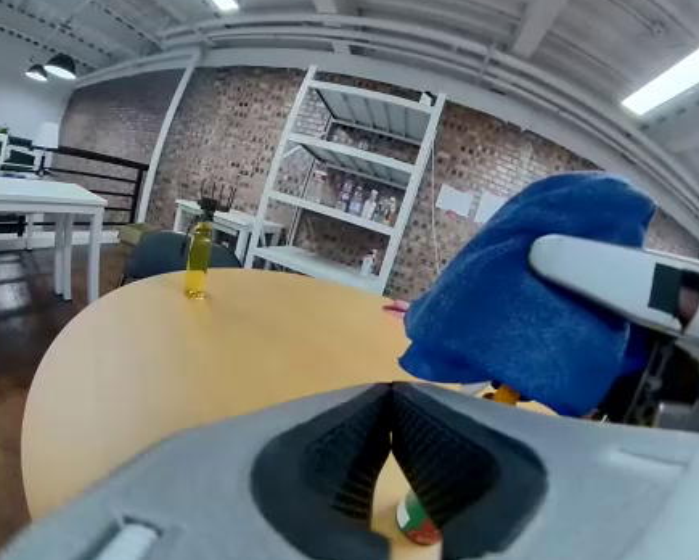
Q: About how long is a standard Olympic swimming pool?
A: An Olympic swimming pool is 50 metres long.
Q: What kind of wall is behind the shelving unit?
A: A brick wall
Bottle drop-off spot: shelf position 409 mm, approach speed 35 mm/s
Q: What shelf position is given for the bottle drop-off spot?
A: The shelf position given is 409 mm.
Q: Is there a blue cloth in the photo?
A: Yes, there is a blue cloth on the right side.
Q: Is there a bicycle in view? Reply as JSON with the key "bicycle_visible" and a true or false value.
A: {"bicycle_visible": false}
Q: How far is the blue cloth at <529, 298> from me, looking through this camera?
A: 0.10 m
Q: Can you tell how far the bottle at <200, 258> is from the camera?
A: 0.46 m
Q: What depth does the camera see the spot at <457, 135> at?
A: 1.83 m
